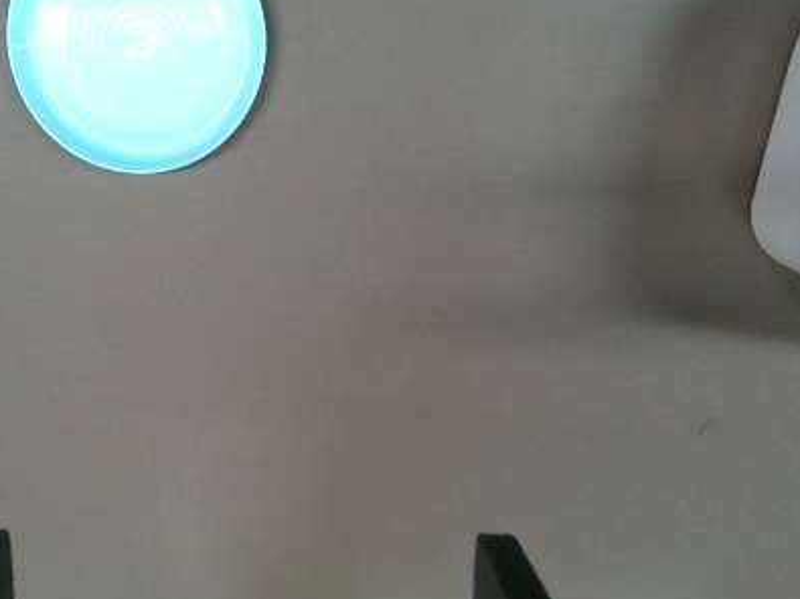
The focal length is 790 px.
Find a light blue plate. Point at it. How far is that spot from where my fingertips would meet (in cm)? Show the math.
Where the fingertips would meet: pixel (242, 578), depth: about 16.4 cm
Light blue plate: pixel (134, 19), depth: about 55.9 cm
Ahead = object depth - fingertip depth = 55.9 - 16.4 = 39.5 cm
Right of the fingertips: about -10.2 cm
Down from the fingertips: about -25.0 cm
Straight-line distance = sqrt(ahead^2 + right^2 + down^2) = sqrt(39.5^2 + (-10.2)^2 + (-25.0)^2) = 47.8 cm
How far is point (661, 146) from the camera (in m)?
0.572
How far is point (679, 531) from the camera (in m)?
0.648
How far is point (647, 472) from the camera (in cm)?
63.6
